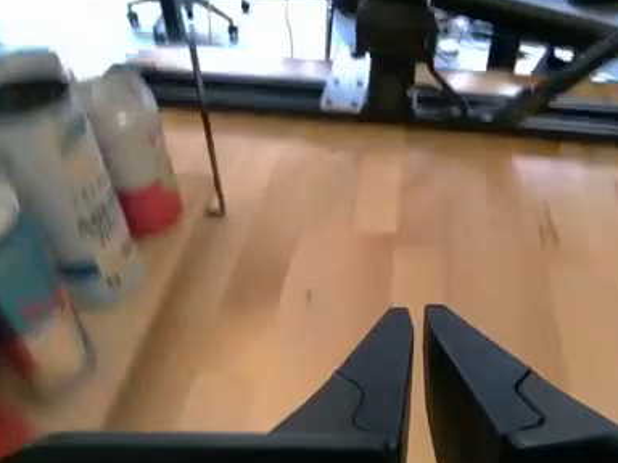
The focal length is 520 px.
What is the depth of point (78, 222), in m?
0.322
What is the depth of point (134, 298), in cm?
38.1
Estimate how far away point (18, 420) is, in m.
0.258
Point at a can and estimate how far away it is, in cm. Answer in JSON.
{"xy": [26, 113], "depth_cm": 28.0}
